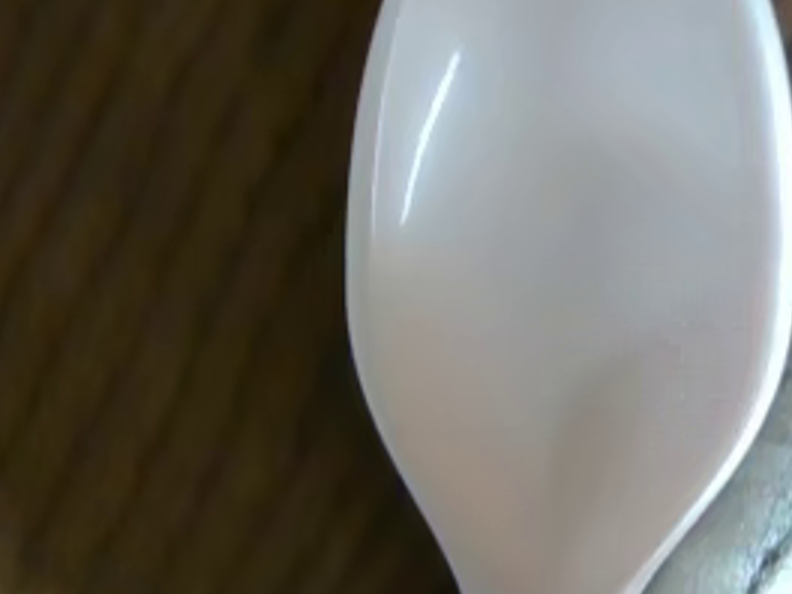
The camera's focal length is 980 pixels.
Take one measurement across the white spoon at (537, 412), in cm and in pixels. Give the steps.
Actual size: about 3.1 cm
Edge pixels: (373, 412), (763, 412)
Size in the image = 763 - 373 = 390 px
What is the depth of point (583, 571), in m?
0.083
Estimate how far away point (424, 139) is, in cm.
7.0
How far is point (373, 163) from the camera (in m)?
0.071
